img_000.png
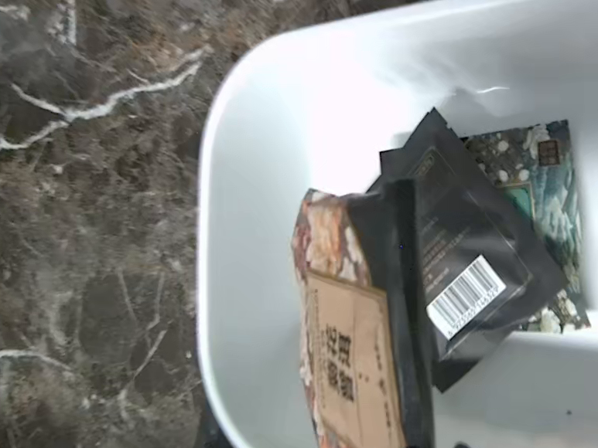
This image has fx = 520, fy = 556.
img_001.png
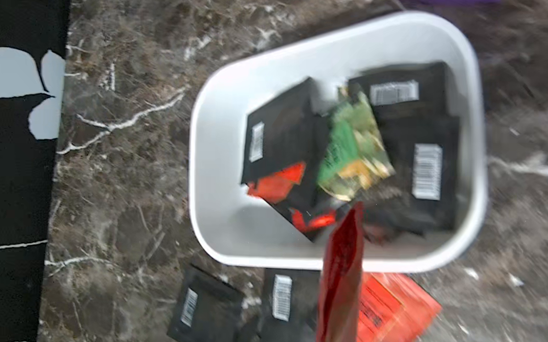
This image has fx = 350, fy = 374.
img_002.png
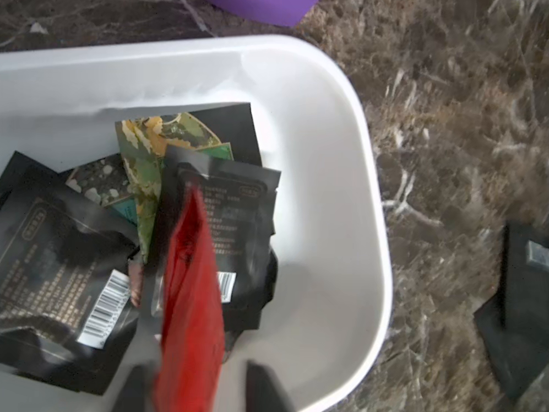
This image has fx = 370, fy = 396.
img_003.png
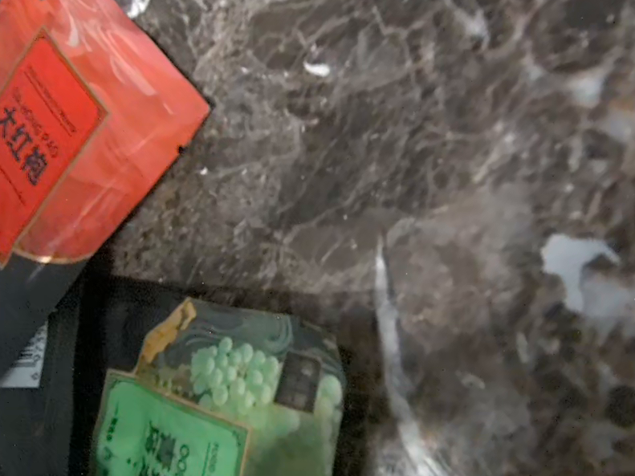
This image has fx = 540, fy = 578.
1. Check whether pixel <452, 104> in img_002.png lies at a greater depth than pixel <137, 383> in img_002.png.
yes
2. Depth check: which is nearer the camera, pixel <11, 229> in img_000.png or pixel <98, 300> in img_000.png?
pixel <98, 300> in img_000.png
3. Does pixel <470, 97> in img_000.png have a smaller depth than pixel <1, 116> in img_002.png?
no
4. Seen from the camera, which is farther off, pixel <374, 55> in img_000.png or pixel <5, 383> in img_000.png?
pixel <5, 383> in img_000.png
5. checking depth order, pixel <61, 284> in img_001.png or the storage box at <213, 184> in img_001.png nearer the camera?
the storage box at <213, 184> in img_001.png
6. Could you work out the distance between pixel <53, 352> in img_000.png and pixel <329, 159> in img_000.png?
30.2 cm
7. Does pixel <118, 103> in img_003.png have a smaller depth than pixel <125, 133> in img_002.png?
yes
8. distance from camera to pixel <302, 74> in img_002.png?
18.8 cm
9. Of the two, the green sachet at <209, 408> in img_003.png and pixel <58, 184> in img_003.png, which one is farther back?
pixel <58, 184> in img_003.png
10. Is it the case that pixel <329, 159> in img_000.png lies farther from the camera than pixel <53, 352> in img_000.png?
no
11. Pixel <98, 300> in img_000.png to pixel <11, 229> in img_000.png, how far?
12.8 cm
